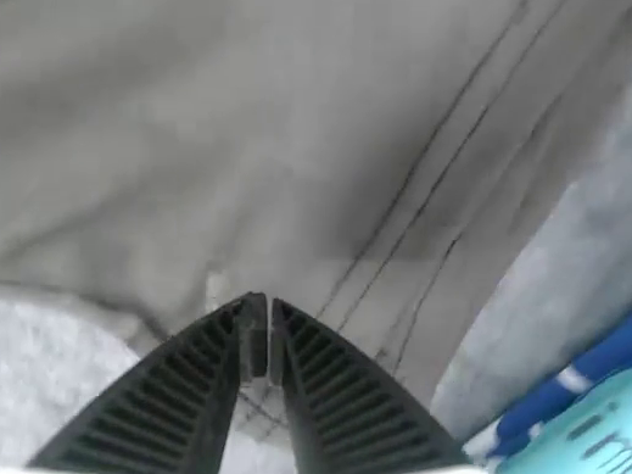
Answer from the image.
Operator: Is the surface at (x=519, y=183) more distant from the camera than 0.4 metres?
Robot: no
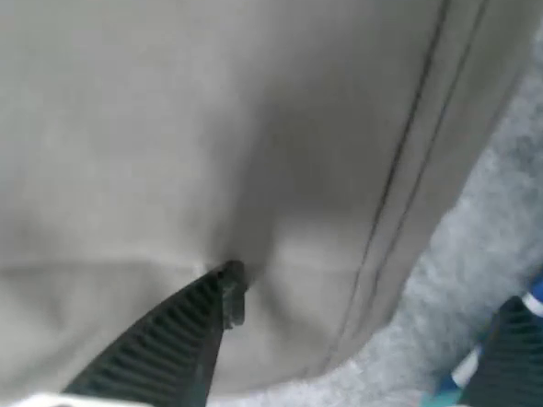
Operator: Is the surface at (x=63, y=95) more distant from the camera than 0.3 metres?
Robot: no
